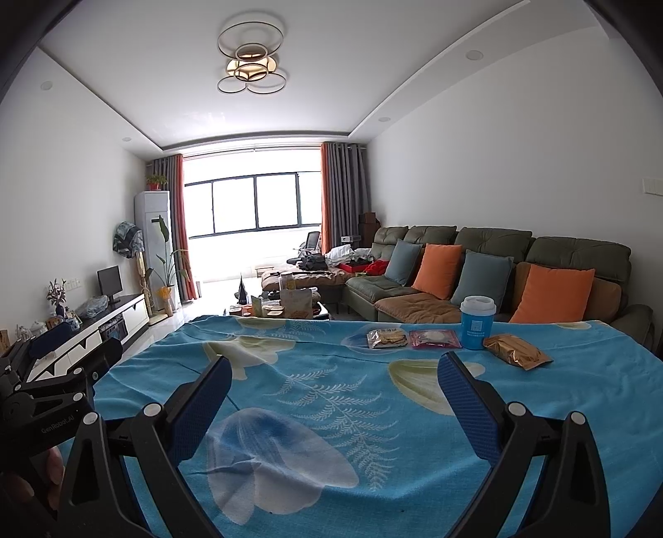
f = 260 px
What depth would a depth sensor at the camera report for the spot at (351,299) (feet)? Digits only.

7.8

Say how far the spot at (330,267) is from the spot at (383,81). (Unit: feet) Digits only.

7.3

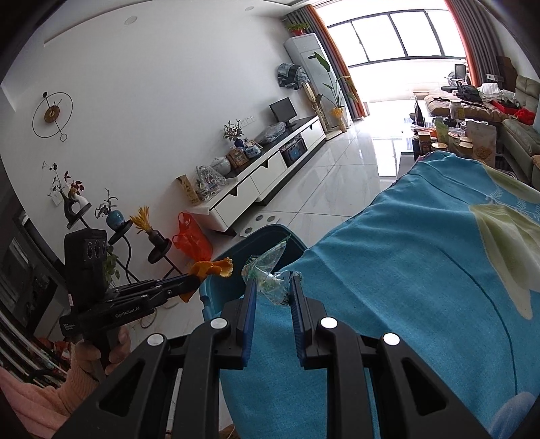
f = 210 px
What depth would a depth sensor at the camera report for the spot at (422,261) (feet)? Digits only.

0.5

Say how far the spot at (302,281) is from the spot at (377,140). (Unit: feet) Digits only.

8.5

